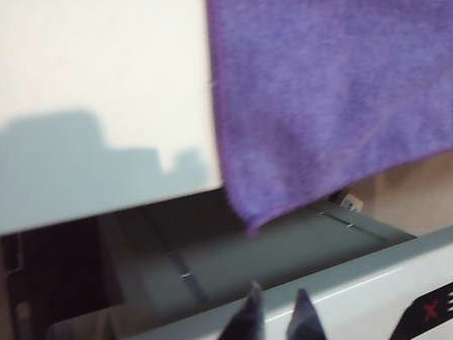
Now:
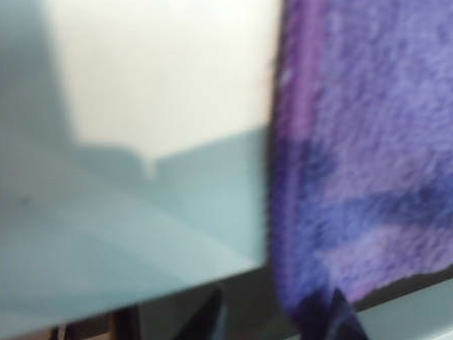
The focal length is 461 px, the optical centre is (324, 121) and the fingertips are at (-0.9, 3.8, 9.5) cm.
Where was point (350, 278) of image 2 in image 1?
[270, 201]
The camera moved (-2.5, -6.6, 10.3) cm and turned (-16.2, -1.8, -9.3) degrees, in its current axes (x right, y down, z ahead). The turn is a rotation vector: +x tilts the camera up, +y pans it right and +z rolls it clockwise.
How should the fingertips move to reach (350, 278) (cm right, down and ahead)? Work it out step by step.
Match in image 1: (270, 201)
Lens distortion: small
Corrected for the turn = (270, 201) rotated by (16.2, 1.8, 9.3) degrees = (283, 62)
Disparity in y = 62 − 278 = -216 px
Pixels from centre = 62 − 121 = -59 px
Depth = (focal length × move down − pixels from centre × move ahead) / disparity = (461 × (-6.6) − (-59) × 10.3) / (-216) = (-3042.6 − (-607.7)) / (-216) = -2434.9 / (-216) = 11.3 cm
Right of the camera = (x − centre x) × depth / focal length = (350 − 324) × 11.3 / 461 = 0.6 cm
Down from the camera = (y − centre y) × depth / focal length = (278 − 121) × 11.3 / 461 = 3.8 cm
Offset = (right, down, depth) − fingertips = (0.6, 3.8, 11.3) − (-0.9, 3.8, 9.5) = (1.5, 0.0, 1.8) cm
Between the fingers? no
